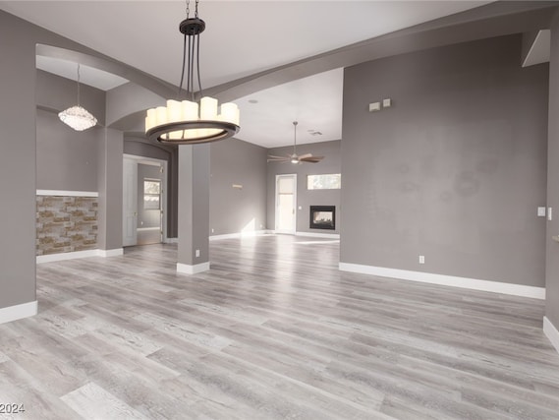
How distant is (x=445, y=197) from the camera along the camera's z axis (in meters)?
4.25

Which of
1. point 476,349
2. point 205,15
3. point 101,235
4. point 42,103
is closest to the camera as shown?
point 476,349

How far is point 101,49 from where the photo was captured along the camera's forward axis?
3591 millimetres

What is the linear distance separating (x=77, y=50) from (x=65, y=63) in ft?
6.12

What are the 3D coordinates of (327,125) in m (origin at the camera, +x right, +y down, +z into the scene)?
(1.45, -2.54, 8.62)

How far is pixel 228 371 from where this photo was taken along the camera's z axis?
200 centimetres

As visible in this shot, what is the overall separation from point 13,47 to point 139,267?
3.60m

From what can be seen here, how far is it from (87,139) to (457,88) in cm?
706

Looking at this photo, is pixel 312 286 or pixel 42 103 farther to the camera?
pixel 42 103

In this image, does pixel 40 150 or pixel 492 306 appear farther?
pixel 40 150

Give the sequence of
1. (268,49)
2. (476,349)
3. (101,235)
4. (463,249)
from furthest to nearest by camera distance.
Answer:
(101,235) > (463,249) > (268,49) > (476,349)

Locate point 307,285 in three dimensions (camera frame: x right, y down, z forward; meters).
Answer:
(0.40, 1.10, 4.18)

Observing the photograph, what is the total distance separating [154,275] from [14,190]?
2243mm

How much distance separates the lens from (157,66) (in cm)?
402

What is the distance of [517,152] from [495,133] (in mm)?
375

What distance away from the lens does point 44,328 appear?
8.88ft

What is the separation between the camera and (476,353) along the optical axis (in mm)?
2254

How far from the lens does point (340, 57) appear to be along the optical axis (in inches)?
139

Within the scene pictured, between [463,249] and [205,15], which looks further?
[463,249]

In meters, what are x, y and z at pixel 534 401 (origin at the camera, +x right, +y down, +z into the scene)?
(1.53, 1.14, 1.69)

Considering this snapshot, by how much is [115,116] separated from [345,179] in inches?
189

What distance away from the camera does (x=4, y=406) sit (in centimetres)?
165

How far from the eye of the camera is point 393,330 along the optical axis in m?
2.68
